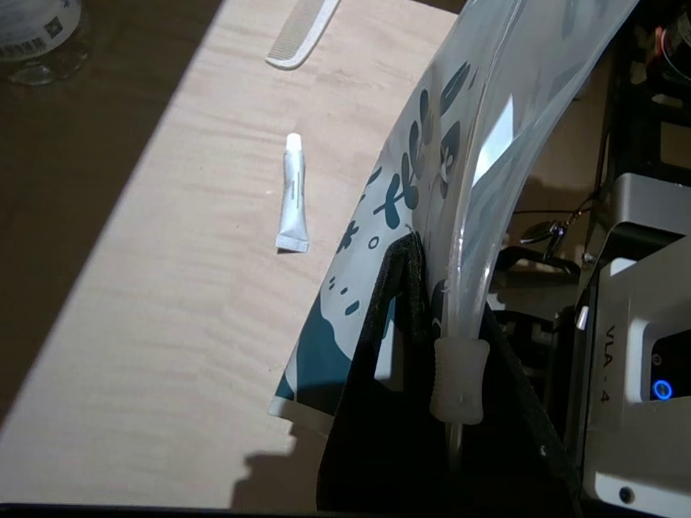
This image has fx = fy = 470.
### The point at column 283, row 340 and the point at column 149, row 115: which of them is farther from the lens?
point at column 149, row 115

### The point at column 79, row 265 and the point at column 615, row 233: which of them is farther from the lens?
point at column 615, row 233

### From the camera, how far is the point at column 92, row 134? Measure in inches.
11.5

